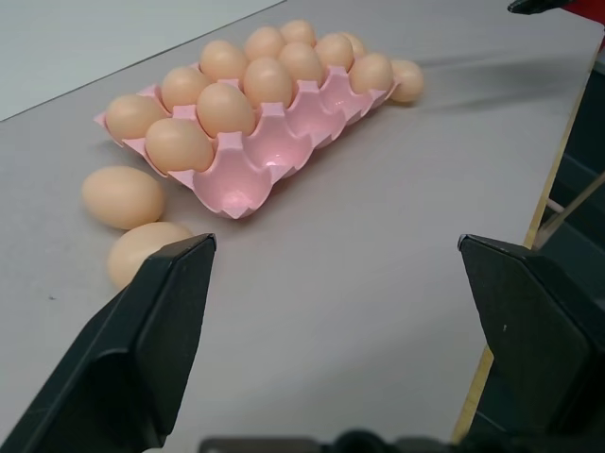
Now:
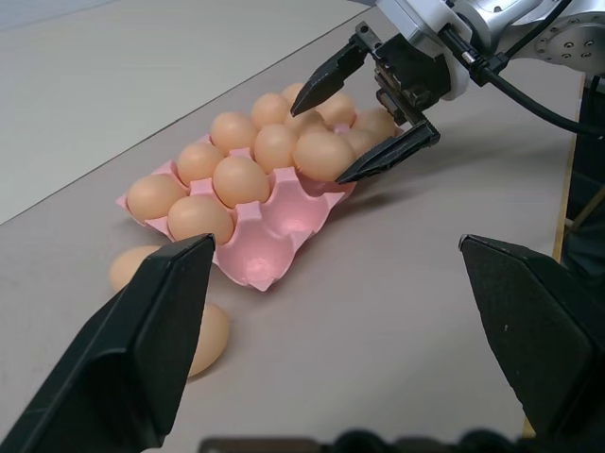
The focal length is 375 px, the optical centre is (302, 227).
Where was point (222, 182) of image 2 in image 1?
[206, 109]
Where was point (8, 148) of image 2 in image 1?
out of view
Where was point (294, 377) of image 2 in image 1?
[258, 305]
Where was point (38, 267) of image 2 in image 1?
[10, 178]
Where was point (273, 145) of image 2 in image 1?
[263, 79]
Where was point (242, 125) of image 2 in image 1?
[233, 56]
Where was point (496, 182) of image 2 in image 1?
[488, 143]
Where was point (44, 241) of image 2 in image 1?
[19, 153]
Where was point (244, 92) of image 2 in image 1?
[242, 28]
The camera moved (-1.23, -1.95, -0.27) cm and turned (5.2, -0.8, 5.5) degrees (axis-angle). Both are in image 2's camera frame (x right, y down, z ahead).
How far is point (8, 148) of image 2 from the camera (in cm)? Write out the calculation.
Same point in image 1: out of view, so can't triangulate
Estimated depth ≈ 34.7 cm
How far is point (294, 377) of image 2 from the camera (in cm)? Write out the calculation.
Same point in image 1: (258, 305)
Lens distortion: small
Corrected for the turn = (258, 305) rotated by (-5.2, 0.8, -5.5) degrees = (272, 345)
Disparity in y = 345 - 377 = -32 px
Pixels from centre = 345 - 227 = 118 px
Depth = (focal length * move down - pixels from centre * move ahead) / disparity = (375 * (-1.95) - 118 * (-0.27)) / (-32) = (-731.25 - (-31.86)) / (-32) = -699.39 / (-32) = 21.9 cm
